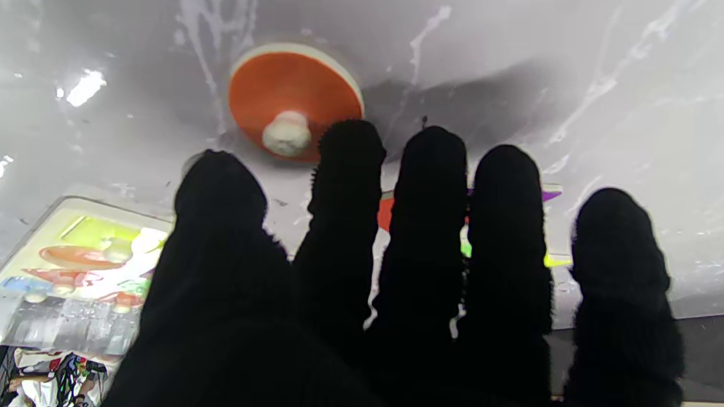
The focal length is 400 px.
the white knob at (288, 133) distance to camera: 0.110 m.
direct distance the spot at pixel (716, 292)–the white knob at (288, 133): 0.376 m.
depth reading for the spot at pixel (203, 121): 0.123 m.
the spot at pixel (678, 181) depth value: 0.149 m.
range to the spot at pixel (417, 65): 0.099 m.
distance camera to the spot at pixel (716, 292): 0.313 m.
